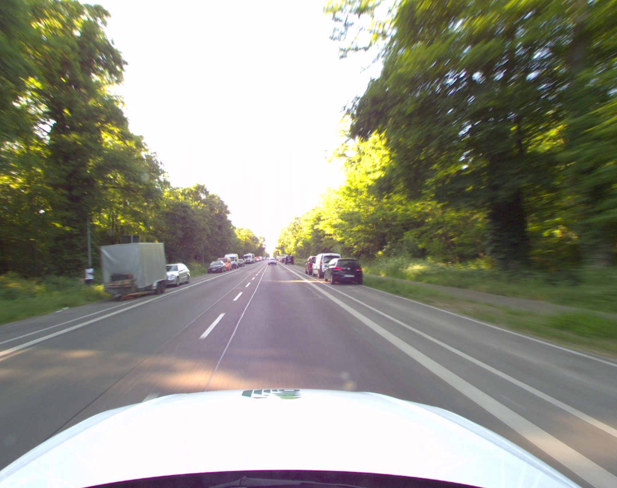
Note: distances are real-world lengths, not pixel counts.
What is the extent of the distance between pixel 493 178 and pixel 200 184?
6617 cm

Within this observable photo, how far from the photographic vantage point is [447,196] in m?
16.3

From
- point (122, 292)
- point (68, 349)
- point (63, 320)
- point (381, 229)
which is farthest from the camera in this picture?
point (381, 229)

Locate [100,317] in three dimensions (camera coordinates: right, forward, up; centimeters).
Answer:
(-598, 944, -209)

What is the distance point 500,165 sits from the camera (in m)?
15.4

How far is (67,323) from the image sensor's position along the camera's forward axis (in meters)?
8.88

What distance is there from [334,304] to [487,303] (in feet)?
15.8

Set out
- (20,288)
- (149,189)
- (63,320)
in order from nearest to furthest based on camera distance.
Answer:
(63,320), (20,288), (149,189)

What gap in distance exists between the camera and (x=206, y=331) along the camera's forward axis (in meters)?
7.13

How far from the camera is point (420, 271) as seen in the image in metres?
22.7

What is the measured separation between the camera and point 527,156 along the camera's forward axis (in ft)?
49.6

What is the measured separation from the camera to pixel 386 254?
116ft

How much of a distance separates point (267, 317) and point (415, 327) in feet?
11.0

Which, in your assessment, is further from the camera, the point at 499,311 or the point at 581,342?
the point at 499,311

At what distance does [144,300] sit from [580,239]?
15677 millimetres

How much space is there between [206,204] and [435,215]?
58462mm

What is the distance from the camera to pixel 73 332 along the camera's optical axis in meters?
7.30

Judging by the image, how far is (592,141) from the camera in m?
10.6

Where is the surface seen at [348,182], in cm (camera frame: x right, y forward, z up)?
(401, 3851, 635)

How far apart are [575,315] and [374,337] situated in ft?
14.6

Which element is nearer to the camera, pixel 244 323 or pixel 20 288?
pixel 244 323

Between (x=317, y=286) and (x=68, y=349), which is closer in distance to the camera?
(x=68, y=349)

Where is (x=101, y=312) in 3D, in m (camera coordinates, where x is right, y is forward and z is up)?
(-6.68, 10.59, -2.17)
